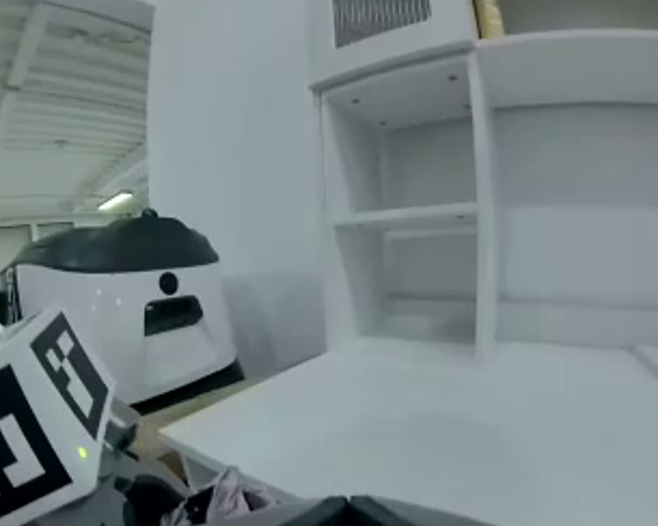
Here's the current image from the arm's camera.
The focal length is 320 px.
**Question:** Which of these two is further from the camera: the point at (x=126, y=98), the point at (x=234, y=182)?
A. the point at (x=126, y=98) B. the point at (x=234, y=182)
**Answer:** A. the point at (x=126, y=98)

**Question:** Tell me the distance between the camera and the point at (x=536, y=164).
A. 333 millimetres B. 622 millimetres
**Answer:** B. 622 millimetres

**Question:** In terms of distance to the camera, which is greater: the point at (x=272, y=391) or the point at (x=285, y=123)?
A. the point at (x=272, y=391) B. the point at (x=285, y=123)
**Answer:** B. the point at (x=285, y=123)

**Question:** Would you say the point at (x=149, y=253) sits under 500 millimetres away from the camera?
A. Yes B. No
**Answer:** B. No

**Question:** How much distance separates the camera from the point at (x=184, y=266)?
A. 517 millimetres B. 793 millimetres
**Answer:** B. 793 millimetres

